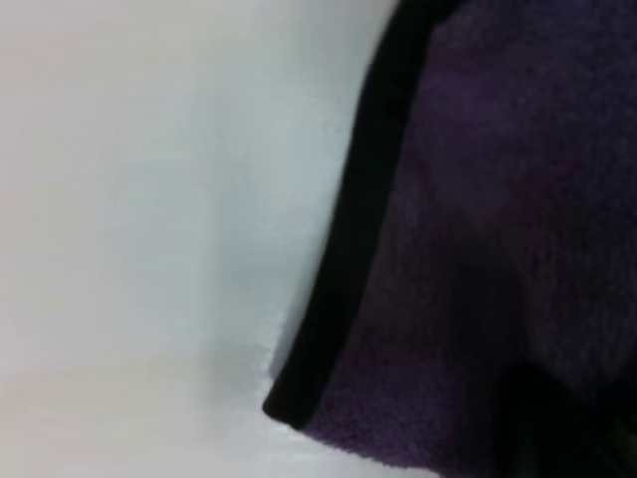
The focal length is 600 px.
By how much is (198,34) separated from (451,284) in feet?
0.22

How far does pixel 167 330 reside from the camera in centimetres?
13.5

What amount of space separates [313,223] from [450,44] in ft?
0.14

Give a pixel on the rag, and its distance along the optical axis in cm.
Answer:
[478,249], 11.0 cm

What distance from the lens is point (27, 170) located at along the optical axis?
0.410 feet

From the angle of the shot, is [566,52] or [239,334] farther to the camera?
[239,334]

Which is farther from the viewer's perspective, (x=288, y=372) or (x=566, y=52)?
(x=288, y=372)

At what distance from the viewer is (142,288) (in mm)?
132

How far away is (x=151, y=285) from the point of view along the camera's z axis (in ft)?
0.43

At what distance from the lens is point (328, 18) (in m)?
0.12

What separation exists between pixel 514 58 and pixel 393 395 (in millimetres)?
67

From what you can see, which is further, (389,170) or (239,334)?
(239,334)

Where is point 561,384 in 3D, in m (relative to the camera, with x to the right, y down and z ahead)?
(0.047, 0.027, 0.115)

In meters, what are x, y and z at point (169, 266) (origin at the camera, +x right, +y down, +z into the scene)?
(-0.031, 0.005, 0.131)

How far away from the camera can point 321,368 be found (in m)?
0.12

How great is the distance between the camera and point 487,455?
0.402 ft

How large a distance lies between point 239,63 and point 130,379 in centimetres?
7.4

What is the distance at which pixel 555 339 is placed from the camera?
11.3 centimetres
